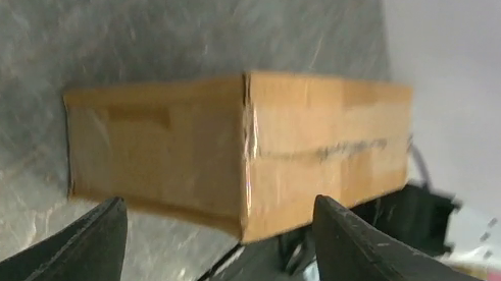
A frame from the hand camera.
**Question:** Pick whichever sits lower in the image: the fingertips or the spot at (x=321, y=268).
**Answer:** In the image, the spot at (x=321, y=268) appears lower than the fingertips.

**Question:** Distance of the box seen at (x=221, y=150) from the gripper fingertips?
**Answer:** Looks like 5.8 cm.

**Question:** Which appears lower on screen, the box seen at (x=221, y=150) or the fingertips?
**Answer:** The fingertips are lower in the 2D image.

